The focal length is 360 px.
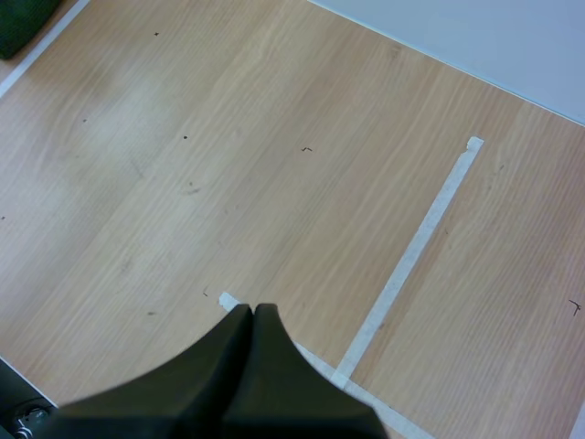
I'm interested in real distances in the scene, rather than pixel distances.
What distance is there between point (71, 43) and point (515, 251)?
0.493 m

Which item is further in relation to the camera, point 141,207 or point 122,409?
point 141,207

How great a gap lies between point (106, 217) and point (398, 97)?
300 millimetres

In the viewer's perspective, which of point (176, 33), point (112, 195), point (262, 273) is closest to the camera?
point (262, 273)

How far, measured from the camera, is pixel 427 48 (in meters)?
0.347

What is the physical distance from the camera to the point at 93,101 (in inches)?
14.35

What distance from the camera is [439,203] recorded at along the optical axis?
310 millimetres

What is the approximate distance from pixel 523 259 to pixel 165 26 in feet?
1.384

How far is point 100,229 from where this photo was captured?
0.327m

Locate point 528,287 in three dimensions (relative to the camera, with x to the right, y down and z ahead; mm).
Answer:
(189, 53, 287)

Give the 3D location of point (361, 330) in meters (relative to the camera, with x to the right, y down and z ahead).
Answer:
(0.053, 0.088, 0.287)

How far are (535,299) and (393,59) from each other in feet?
0.831

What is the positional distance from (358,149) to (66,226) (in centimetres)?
28.3

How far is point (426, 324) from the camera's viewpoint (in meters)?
0.285

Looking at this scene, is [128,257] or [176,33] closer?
[128,257]

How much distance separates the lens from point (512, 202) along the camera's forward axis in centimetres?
30.6

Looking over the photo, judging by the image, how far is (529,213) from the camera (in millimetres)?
302

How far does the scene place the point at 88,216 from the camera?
0.332 meters

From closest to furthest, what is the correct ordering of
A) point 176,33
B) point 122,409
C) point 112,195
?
point 122,409 → point 112,195 → point 176,33

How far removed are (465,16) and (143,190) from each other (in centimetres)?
36.2

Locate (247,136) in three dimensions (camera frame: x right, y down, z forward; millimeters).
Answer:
(-47, -83, 341)

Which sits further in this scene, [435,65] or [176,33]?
[176,33]

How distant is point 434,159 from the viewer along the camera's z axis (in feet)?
1.054
